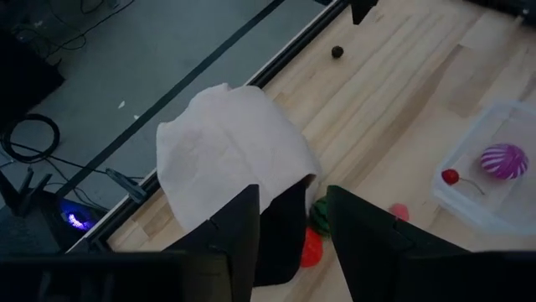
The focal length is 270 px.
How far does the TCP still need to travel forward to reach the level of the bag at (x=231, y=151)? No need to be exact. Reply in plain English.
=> Depth-wise, along the approach, the bag at (x=231, y=151) lies in front of the fingers by 17 centimetres.
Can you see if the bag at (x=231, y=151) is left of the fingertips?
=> Yes
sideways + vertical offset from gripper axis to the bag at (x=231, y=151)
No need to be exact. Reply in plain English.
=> In the gripper frame, pointing the fingers straight at the bag at (x=231, y=151) calls for a shift of 5 centimetres to the left and 4 centimetres down.
